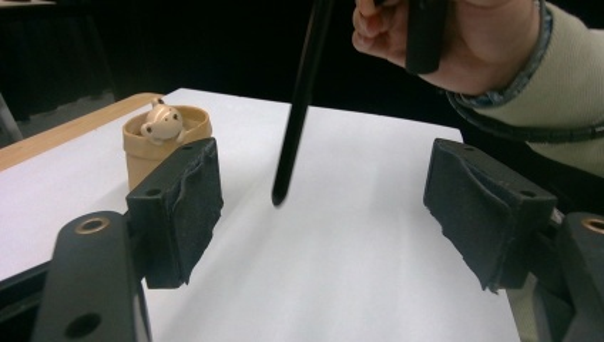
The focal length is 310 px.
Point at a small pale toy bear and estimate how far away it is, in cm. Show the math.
Position in the image: (163, 127)
Opposite edges: (157, 145), (173, 108)
Apparent span = √((173 - 157)² + (145 - 108)²) = 40 px
Real span ≈ 3.2 cm
Distance from the camera = focal length × real span / apparent span = 310 × 3.2 / 40 = 24.8 cm
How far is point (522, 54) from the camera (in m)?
0.221
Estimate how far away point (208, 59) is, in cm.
106.6
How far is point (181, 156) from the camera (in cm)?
9.9
